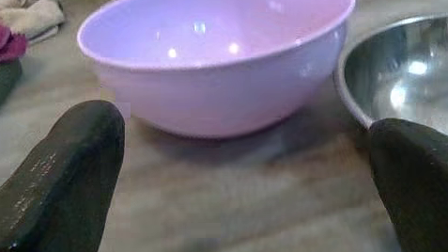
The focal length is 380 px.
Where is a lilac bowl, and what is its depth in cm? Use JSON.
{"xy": [222, 50], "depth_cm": 25.0}
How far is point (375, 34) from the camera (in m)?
0.216
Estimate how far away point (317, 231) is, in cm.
14.7
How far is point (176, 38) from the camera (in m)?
0.250
